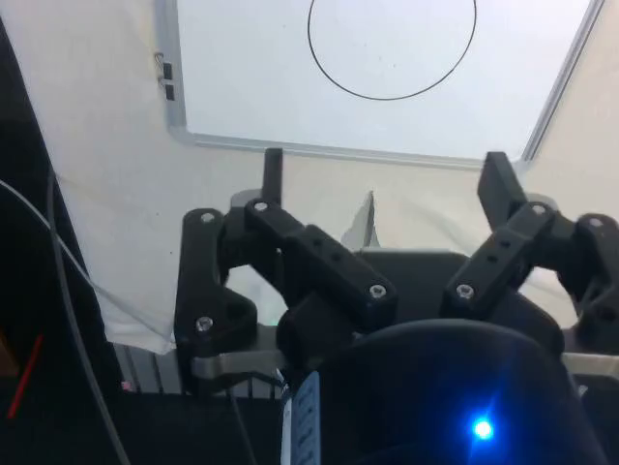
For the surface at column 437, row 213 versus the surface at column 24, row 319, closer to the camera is the surface at column 437, row 213.
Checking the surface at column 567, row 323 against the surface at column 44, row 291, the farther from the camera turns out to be the surface at column 44, row 291.
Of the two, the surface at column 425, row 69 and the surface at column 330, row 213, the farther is the surface at column 330, row 213.
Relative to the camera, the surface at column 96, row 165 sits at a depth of 684 mm.
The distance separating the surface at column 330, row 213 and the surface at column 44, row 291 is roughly 704 mm.
